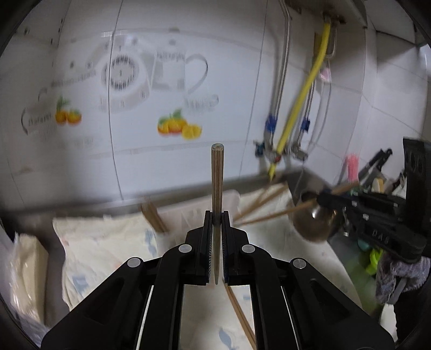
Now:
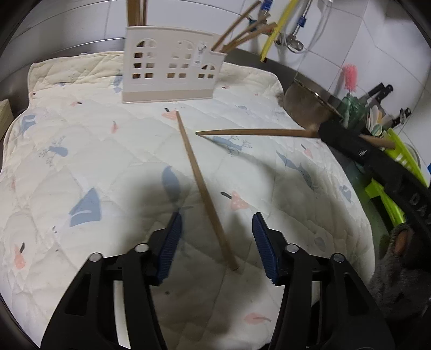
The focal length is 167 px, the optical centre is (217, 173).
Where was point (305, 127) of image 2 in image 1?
[312, 241]
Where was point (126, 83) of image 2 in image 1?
hidden
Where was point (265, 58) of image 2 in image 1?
[274, 175]
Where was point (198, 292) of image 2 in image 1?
out of view
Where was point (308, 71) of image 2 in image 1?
[313, 165]
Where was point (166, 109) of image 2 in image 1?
hidden
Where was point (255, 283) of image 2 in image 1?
out of view
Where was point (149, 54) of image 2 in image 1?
hidden
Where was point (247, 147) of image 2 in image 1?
hidden
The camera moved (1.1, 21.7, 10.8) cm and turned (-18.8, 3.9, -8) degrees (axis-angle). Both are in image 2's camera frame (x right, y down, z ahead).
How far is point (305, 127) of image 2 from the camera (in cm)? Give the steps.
Match in image 1: (312, 241)
Lens distortion: too large to triangulate
Depth by eye ~ 38.2 cm
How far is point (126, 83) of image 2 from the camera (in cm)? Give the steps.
Match in image 1: hidden, so can't triangulate
Depth by eye ~ 22.2 cm
